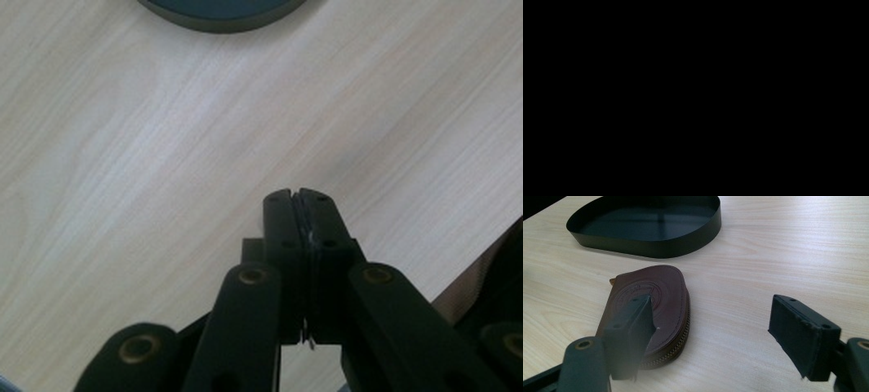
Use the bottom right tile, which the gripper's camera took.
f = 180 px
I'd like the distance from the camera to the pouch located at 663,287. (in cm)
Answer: 17.7
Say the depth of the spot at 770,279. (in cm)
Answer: 19.2
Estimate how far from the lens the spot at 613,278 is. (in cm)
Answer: 24.4
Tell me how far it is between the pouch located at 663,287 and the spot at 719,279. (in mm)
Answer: 67
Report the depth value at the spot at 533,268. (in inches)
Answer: 11.9
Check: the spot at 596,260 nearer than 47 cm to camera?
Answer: yes
